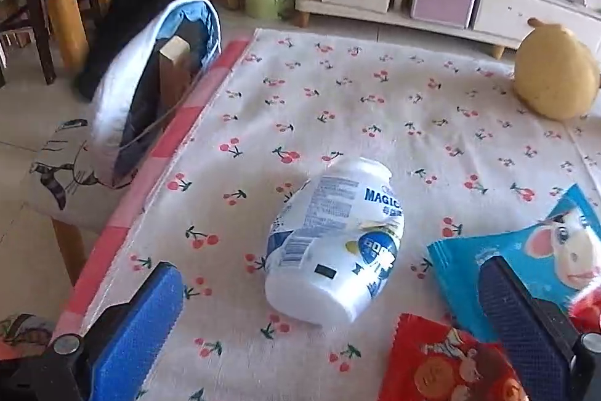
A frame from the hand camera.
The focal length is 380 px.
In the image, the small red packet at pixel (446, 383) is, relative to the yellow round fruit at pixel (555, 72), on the left.
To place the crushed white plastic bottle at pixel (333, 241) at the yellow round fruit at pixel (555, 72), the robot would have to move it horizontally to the right in the image.
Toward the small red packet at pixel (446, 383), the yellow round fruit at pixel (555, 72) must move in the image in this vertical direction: down.
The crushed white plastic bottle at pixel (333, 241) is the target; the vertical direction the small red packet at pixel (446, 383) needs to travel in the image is up.
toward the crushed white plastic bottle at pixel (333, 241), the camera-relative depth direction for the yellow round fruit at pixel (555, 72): closer
